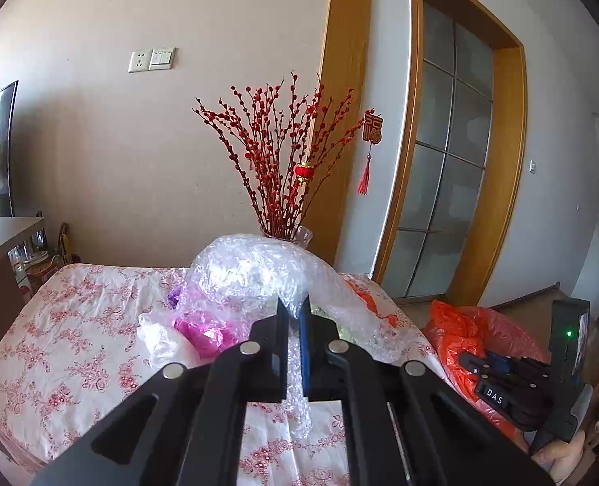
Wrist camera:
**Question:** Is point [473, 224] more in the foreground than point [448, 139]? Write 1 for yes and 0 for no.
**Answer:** 0

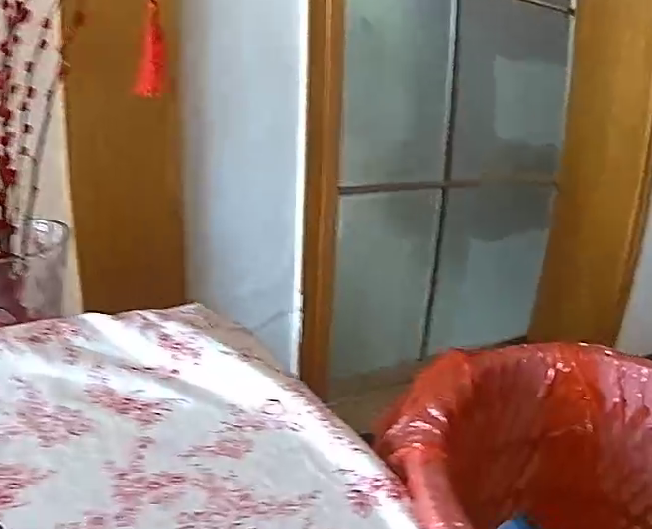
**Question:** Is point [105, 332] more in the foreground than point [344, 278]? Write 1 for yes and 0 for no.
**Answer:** 1

